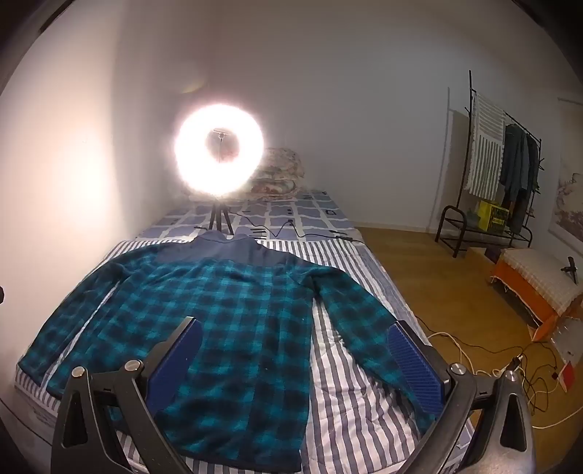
- spatial distance the small tripod seen at x=216, y=217 to pixel x=285, y=126: 1073 millimeters
- closer one (the small tripod seen at x=216, y=217, pixel x=128, y=313): pixel x=128, y=313
- estimated 3D distance, pixel x=128, y=313 to pixel x=443, y=85: 2731 millimeters
- estimated 3D distance, pixel x=302, y=322 to pixel x=257, y=138: 646 millimeters
- pixel x=302, y=322 or pixel x=443, y=85 farther away: pixel x=443, y=85
